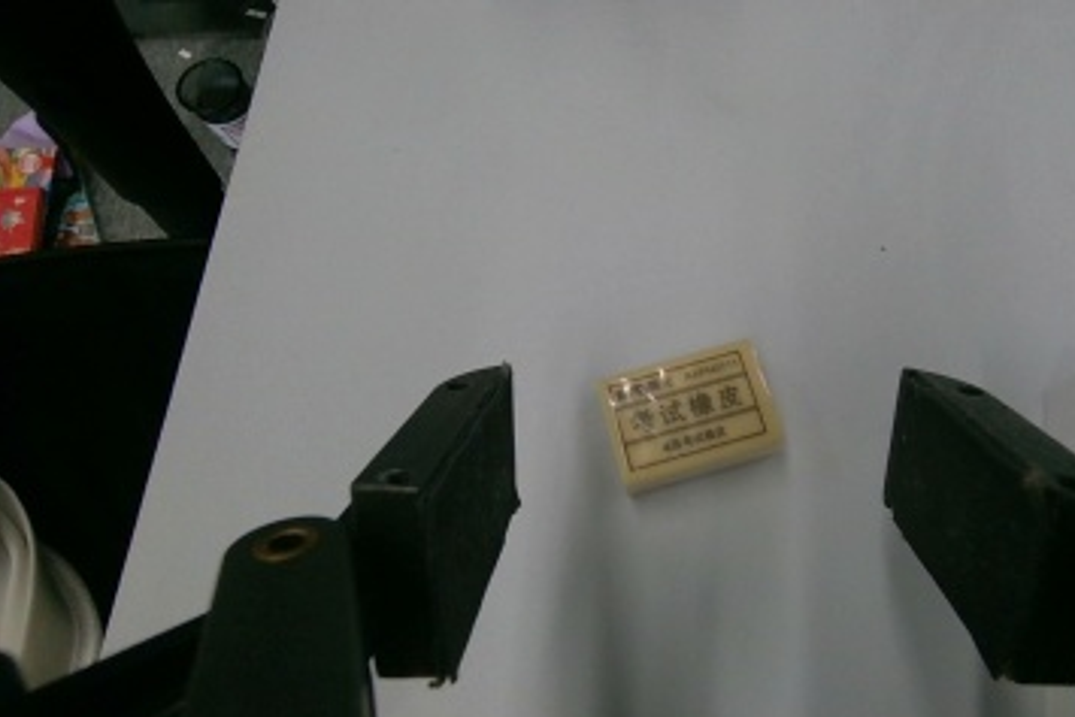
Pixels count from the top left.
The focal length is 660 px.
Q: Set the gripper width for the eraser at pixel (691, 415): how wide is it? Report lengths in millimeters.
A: Looks like 32 millimeters.
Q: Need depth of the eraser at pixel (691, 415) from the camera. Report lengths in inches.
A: 5.0 inches or so.
